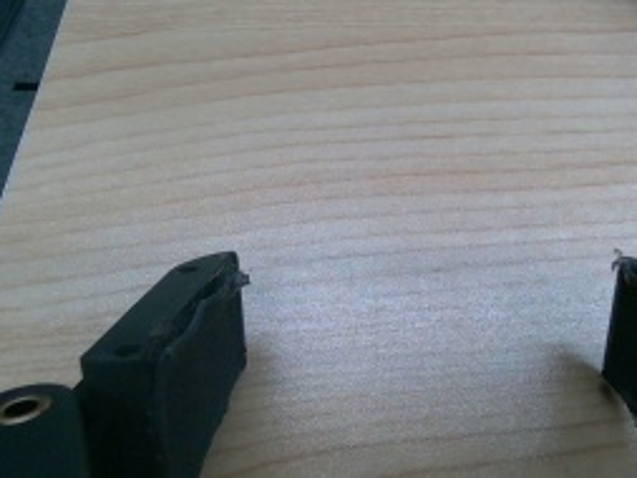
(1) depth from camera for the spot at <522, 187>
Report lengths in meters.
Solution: about 0.123 m
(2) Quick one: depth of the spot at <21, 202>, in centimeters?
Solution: about 12.9 cm
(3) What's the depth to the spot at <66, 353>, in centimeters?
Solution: about 10.9 cm
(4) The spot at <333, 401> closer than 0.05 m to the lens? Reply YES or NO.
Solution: NO
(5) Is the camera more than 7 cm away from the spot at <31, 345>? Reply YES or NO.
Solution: YES
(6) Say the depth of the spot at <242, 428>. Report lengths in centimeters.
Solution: about 9.9 cm
